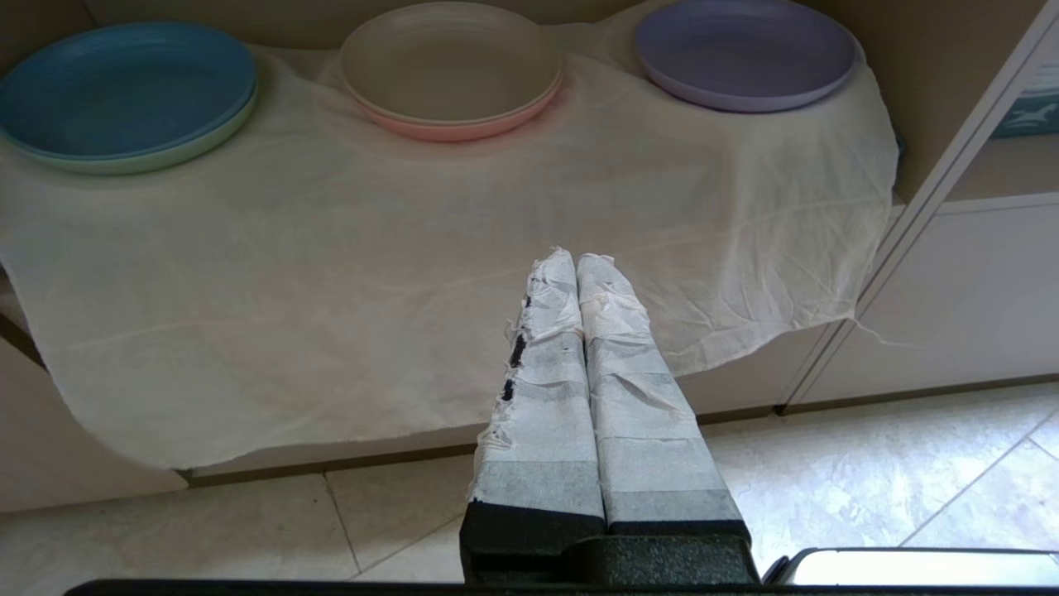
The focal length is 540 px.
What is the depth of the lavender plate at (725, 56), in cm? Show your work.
True size ≈ 19.8 cm
Endpoints: (637, 56), (860, 56)
Size in the image = 860 - 637 = 223 px
Depth = focal length * true size / size in the image = 540 * 19.8 / 223 = 47.9 cm
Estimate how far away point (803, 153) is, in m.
0.456
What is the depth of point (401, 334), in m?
0.426
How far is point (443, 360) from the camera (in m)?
0.437
